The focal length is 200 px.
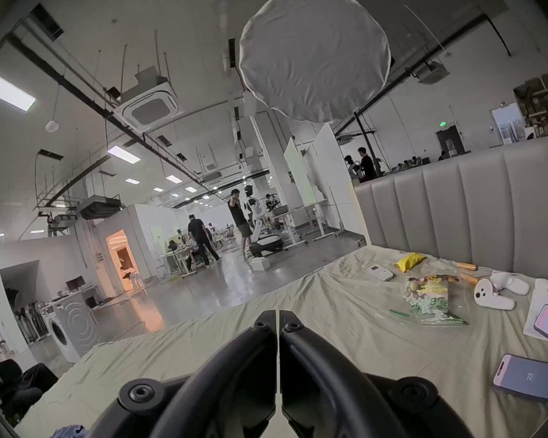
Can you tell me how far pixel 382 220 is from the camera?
0.79 m

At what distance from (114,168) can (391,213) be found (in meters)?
5.83

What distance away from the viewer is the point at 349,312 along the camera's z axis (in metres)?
0.51

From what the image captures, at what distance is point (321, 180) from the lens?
318.3 centimetres

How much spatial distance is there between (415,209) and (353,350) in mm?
524

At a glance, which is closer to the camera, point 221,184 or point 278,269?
point 278,269

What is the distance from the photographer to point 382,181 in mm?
697

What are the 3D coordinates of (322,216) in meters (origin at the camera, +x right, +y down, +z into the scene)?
(0.970, -0.053, 3.831)

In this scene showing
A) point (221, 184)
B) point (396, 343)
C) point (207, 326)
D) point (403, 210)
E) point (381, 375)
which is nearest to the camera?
point (381, 375)

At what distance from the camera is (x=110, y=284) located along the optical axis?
4923 mm

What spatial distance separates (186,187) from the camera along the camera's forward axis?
623.3 centimetres

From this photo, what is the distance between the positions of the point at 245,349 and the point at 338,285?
70.0 centimetres

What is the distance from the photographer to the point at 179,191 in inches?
244.22

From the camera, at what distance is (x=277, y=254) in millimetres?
3670

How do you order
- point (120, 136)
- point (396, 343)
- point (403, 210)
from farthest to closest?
point (120, 136) → point (403, 210) → point (396, 343)

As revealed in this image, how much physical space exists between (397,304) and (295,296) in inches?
16.80

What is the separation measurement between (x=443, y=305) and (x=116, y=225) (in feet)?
25.15

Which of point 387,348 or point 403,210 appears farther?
point 403,210

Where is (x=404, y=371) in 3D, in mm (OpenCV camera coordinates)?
(252, 291, 240)

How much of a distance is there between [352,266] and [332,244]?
6.801ft

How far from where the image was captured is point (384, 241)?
825 millimetres

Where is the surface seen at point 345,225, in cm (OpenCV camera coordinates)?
(113.4, 9.1, 296.3)
